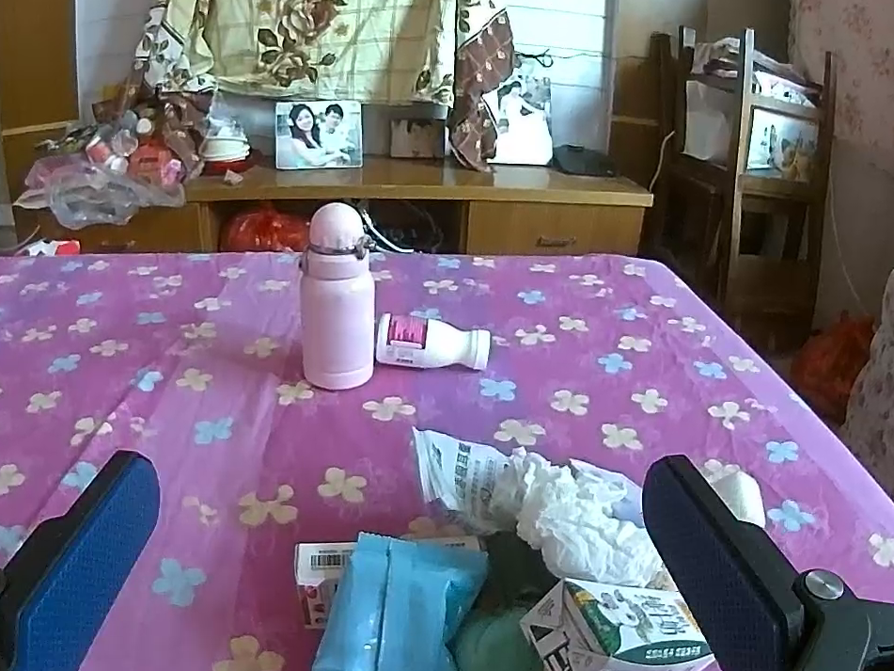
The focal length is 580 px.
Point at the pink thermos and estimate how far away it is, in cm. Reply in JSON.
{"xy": [337, 300], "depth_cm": 48.5}
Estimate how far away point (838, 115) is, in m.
1.365
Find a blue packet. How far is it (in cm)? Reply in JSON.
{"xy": [391, 648], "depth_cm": 22.7}
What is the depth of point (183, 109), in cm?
144.7
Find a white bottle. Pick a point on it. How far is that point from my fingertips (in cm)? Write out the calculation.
Where the fingertips would meet: pixel (400, 453), depth ≈ 13.1 cm
White bottle: pixel (433, 343), depth ≈ 53.3 cm
Ahead = object depth − fingertip depth = 53.3 − 13.1 = 40.2 cm
Right of the fingertips ≈ 3.0 cm
Down from the fingertips ≈ 0.2 cm
Total distance = √(ahead² + right² + down²) = √(40.2² + 3.0² + 0.2²) = 40.3 cm
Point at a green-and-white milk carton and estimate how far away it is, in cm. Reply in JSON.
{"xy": [626, 639], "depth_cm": 18.9}
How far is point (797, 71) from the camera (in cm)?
143.2
